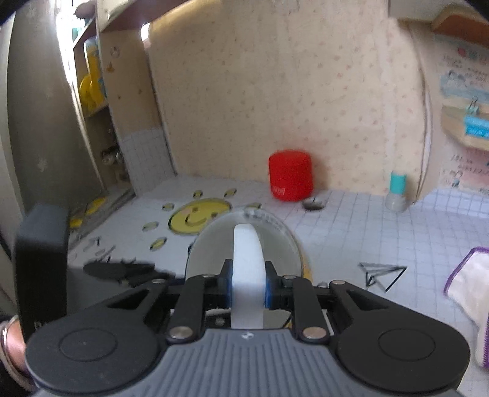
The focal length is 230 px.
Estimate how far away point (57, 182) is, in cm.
49.8
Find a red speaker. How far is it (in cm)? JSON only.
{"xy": [291, 167], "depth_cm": 37.1}
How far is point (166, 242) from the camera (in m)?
0.35
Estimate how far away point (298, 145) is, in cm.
41.2
